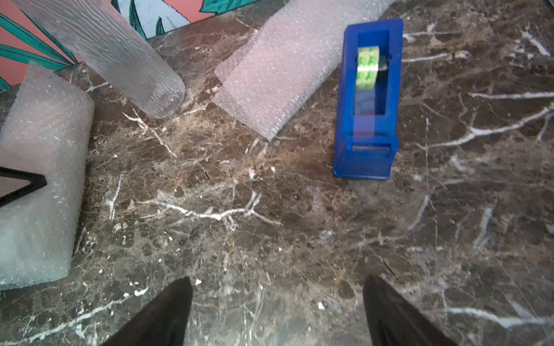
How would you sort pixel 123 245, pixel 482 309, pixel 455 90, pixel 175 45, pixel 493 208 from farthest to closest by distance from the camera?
1. pixel 175 45
2. pixel 123 245
3. pixel 455 90
4. pixel 493 208
5. pixel 482 309

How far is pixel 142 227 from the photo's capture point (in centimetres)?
28.0

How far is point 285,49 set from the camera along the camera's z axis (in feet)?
1.04

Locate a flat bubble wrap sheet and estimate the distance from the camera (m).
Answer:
(288, 75), 0.294 m

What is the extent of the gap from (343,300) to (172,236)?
0.22 metres

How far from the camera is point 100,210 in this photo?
1.009 ft

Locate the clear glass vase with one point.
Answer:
(120, 60)

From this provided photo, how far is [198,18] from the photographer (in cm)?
42.4

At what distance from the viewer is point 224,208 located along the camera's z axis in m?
0.26

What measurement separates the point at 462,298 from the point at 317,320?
135 millimetres

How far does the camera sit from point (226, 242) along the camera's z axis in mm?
245

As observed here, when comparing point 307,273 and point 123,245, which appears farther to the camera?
point 123,245

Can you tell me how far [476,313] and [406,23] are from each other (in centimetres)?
34.3

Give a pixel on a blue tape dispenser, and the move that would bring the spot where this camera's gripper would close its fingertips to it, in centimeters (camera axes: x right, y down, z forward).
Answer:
(368, 105), offset (9.5, -11.9, 10.1)

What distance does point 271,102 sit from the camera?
283mm

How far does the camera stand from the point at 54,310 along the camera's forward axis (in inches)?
10.73

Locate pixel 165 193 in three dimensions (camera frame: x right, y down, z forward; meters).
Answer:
(-0.163, 0.023, 0.289)

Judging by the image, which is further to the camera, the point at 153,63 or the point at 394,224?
the point at 153,63

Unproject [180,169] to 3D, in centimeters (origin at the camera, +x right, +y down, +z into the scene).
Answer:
(-14.3, -1.1, 29.6)

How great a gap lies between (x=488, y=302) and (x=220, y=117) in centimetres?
36.5
